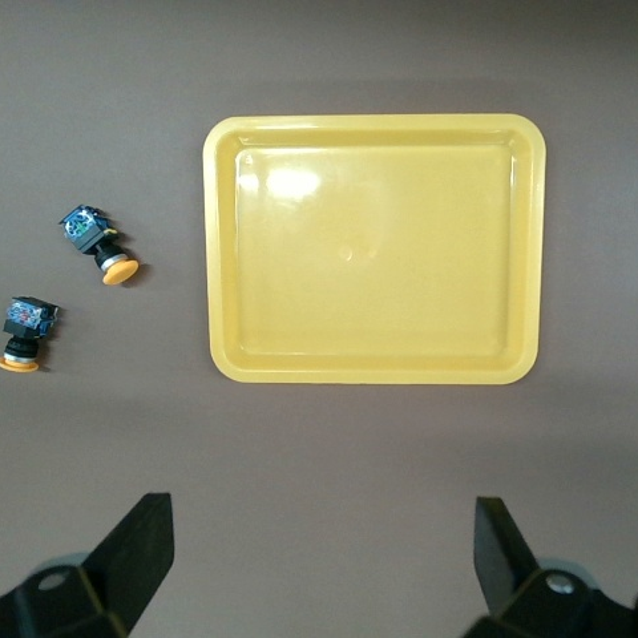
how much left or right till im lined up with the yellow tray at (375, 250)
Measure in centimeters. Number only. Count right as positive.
+2.8
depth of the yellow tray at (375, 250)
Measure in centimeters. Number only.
53.9
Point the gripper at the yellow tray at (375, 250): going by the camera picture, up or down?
up
